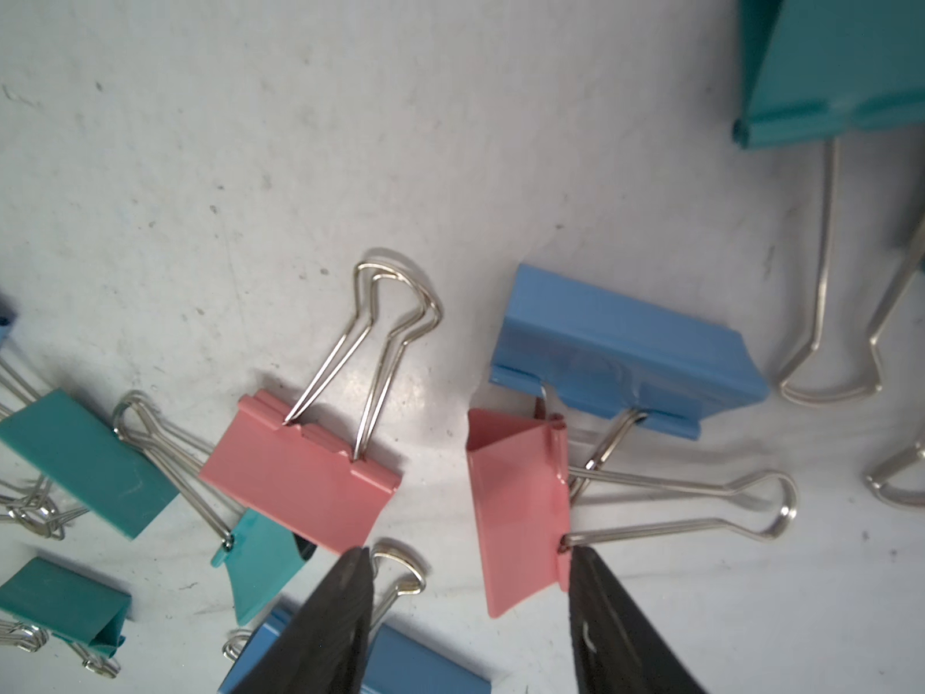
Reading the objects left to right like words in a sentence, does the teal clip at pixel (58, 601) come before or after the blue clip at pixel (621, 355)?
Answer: before
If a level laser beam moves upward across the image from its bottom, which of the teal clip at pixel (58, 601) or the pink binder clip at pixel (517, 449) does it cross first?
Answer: the teal clip
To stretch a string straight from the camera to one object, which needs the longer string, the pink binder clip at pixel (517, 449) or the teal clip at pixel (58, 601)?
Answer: the teal clip
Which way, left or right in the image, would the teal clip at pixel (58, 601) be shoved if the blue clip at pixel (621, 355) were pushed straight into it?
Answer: left
